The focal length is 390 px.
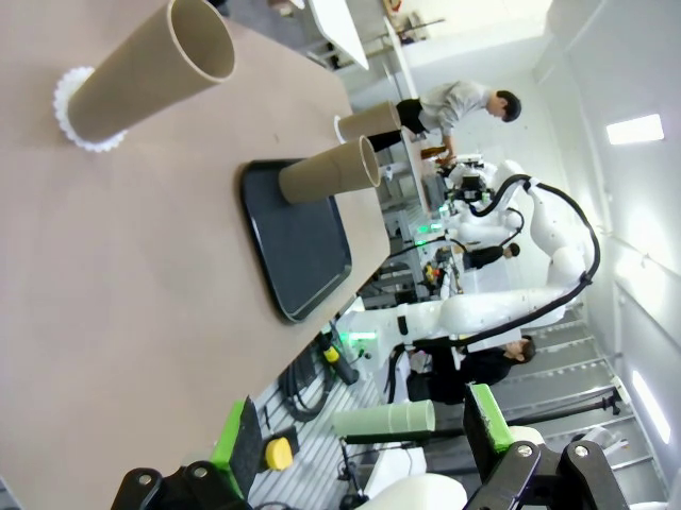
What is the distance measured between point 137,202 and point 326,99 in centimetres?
74.5

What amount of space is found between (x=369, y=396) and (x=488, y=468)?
1175mm

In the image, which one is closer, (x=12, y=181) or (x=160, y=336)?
(x=12, y=181)

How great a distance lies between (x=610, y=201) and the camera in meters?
3.236

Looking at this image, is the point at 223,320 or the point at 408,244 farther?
the point at 408,244

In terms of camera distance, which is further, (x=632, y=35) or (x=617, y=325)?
(x=617, y=325)

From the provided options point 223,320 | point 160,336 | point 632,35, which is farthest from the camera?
point 632,35

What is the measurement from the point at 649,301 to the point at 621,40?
2.203m

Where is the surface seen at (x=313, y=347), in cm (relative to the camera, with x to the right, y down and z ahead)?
(-6.4, 20.8, 91.5)

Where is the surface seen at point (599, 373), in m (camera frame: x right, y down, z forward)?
(2.884, 1.248, 3.516)

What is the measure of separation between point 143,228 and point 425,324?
2.799ft

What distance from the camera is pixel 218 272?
0.471m

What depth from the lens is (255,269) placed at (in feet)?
1.795

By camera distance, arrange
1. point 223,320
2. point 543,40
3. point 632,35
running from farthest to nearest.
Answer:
point 543,40 > point 632,35 > point 223,320

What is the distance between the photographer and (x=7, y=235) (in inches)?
8.84

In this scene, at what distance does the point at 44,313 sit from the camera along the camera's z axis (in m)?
0.247

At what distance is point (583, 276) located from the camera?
92.7 cm

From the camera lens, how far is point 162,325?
36.8 cm

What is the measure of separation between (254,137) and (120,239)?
334 mm

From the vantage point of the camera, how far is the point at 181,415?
0.360 meters

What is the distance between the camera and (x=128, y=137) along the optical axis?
1.189 ft

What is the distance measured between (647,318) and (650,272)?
493mm

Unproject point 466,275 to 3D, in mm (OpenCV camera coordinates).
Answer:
(897, 102, 2661)
